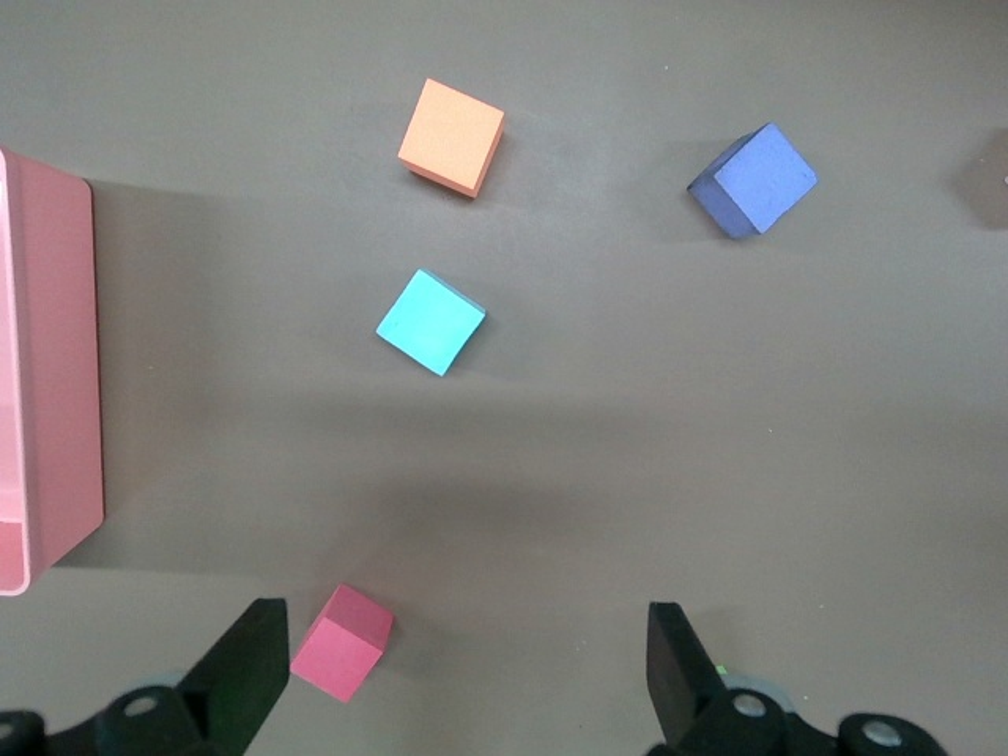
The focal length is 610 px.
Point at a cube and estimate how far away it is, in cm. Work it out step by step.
Location: (452, 134)
Edge pixels: (434, 181), (468, 96)
Apparent size = √((468 - 434)² + (181 - 96)²) = 92 px
Real size ≈ 6.4 cm
Distance from the camera = focal length × real size / apparent size = 610 × 6.4 / 92 = 42.4 cm
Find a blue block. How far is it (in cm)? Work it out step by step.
Location: (758, 180)
Edge pixels: (726, 151), (781, 214)
Apparent size = √((781 - 726)² + (214 - 151)²) = 84 px
Real size ≈ 6.3 cm
Distance from the camera = focal length × real size / apparent size = 610 × 6.3 / 84 = 45.8 cm
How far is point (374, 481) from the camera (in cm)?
54.8
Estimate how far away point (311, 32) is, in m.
0.484
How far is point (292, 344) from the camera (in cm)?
52.5
